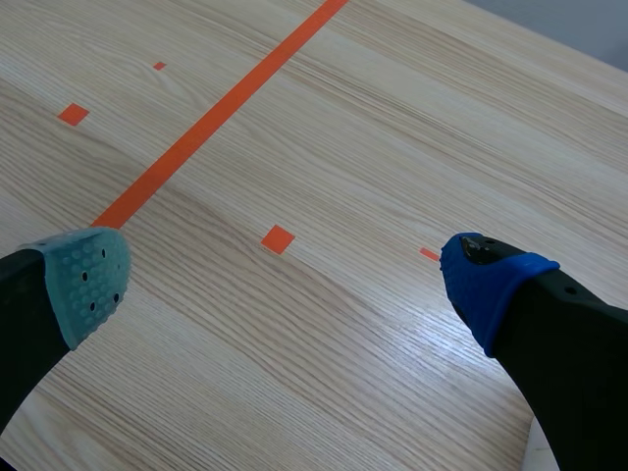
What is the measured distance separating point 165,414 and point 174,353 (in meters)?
0.038

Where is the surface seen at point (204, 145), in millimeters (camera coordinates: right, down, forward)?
(-100, -76, 333)

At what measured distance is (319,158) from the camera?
0.339 metres

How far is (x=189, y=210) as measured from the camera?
30.4cm

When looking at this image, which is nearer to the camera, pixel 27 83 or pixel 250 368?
pixel 250 368

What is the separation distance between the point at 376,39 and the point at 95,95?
28.8 centimetres

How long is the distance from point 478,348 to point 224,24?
39.5 cm

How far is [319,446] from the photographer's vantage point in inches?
9.56

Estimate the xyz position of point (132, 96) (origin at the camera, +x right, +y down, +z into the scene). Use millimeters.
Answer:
(-172, -126, 349)

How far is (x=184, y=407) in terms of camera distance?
0.244m

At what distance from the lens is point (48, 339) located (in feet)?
0.276

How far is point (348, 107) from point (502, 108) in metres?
0.161

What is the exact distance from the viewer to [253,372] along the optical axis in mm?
258

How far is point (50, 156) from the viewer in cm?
31.3

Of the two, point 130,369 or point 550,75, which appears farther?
point 550,75

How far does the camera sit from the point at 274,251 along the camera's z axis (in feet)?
0.975

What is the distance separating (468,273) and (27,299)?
9.9cm

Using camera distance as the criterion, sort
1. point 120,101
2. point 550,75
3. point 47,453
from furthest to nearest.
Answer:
point 550,75
point 120,101
point 47,453

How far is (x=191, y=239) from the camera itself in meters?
0.294

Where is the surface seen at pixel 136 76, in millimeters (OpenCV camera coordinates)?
(-174, -149, 360)

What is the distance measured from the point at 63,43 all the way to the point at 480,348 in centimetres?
46.5

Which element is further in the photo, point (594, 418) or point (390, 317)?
point (390, 317)

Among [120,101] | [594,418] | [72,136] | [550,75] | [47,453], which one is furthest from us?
[550,75]
